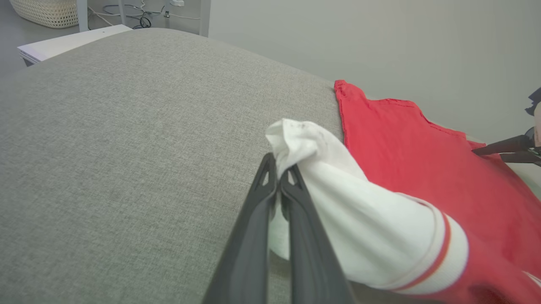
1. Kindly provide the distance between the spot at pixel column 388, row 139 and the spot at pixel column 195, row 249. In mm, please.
260 mm
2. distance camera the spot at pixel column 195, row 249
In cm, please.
13.3 cm
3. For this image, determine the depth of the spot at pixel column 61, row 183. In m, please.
0.137 m
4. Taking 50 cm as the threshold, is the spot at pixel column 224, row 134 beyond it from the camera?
no
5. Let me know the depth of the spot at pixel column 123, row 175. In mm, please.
152 mm
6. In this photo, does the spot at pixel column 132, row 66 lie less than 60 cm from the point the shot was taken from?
yes
